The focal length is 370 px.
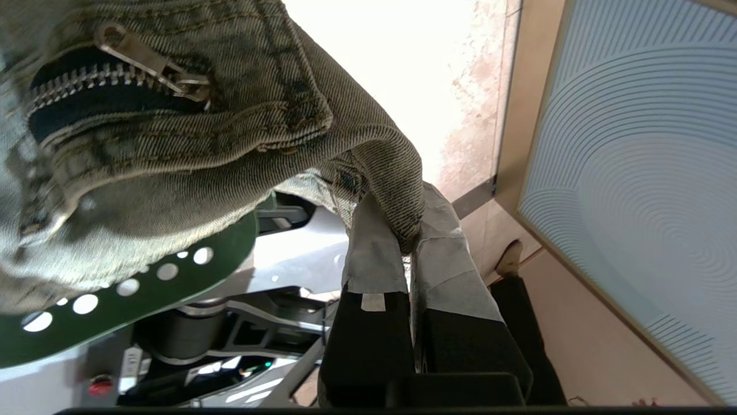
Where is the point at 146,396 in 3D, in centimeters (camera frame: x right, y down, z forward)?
(-43.6, 36.3, 71.1)

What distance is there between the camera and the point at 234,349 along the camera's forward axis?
74.6 centimetres

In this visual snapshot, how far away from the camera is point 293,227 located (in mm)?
557

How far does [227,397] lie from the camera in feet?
2.741

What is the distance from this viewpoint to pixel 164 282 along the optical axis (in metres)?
0.408

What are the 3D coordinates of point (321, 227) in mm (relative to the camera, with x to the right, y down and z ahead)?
(-79, 30, 588)

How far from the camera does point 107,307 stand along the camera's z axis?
38.4cm

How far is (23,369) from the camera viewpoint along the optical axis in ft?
1.449

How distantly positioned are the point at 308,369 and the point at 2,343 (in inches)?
15.18

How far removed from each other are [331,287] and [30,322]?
438mm

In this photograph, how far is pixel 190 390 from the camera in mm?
771

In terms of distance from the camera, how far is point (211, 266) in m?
0.413

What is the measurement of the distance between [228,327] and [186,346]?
3.08 inches

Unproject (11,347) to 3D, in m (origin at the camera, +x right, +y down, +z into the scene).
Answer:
(-0.339, 0.130, 0.346)

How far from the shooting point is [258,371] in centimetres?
83.8
